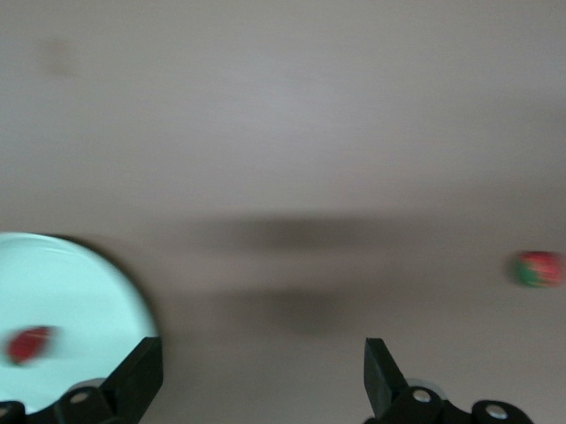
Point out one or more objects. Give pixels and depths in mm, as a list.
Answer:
- plate (63, 291): 303 mm
- strawberry (538, 268): 297 mm

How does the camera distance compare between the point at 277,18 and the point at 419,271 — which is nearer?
the point at 277,18

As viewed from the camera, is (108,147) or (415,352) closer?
(108,147)

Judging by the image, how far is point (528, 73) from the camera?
27.2 centimetres

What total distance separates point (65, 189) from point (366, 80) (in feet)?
0.880

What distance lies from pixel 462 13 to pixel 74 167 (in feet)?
1.113

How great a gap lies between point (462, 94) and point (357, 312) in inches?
7.96

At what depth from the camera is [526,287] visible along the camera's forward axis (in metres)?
0.299

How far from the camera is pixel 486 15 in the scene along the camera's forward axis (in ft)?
0.872

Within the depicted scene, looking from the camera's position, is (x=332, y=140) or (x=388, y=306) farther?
(x=388, y=306)

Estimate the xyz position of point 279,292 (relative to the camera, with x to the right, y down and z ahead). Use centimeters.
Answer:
(-0.6, 6.8, 30.3)

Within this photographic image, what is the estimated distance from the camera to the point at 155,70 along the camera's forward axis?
0.275m

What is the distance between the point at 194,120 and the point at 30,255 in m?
0.186

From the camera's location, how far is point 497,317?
304 millimetres

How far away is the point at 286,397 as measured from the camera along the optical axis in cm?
31.8

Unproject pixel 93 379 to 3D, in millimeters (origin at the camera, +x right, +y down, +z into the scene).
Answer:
(-176, 150, 311)

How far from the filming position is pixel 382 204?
29.0 cm

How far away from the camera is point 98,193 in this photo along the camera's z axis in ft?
0.957
